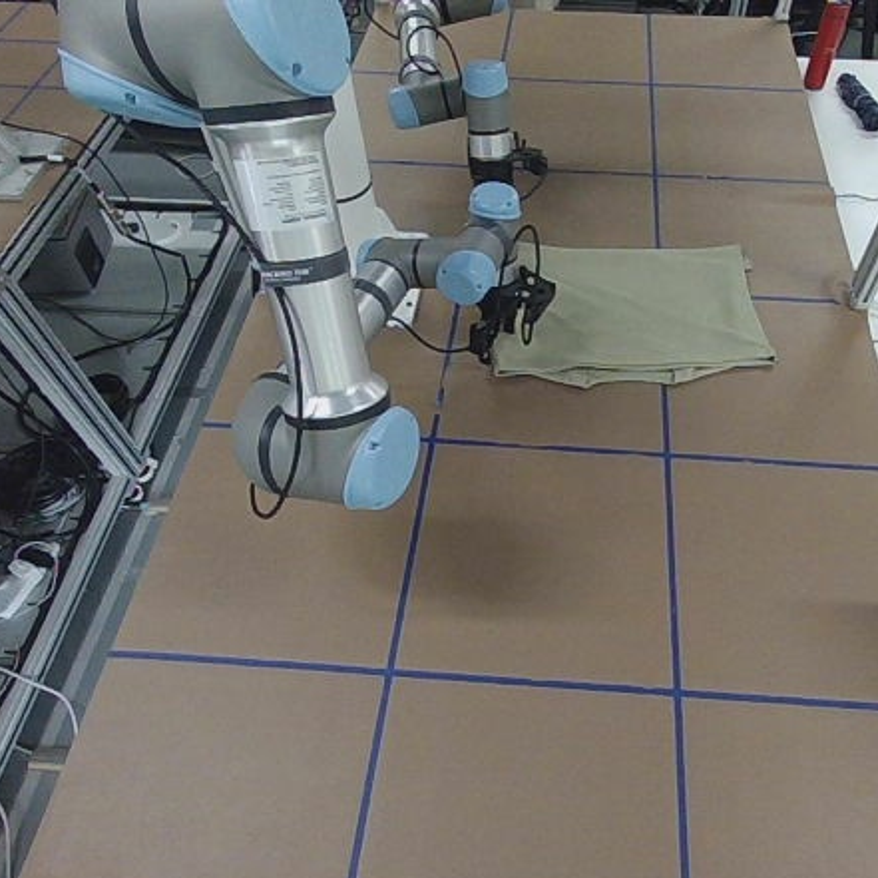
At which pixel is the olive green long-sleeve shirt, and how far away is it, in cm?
(616, 313), 142.5 cm
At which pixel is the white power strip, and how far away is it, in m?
(20, 582), 1.861 m
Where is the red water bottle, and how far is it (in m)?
(833, 28), 1.991 m
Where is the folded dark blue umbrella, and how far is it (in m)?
(853, 92), 2.038 m
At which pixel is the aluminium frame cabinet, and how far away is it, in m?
(52, 395), 1.809 m
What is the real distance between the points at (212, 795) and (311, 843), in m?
0.146
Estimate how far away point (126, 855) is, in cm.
89.3
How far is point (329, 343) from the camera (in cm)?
73.8
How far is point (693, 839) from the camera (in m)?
0.905
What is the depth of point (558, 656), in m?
1.034
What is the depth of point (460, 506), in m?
1.178
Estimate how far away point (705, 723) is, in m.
0.981
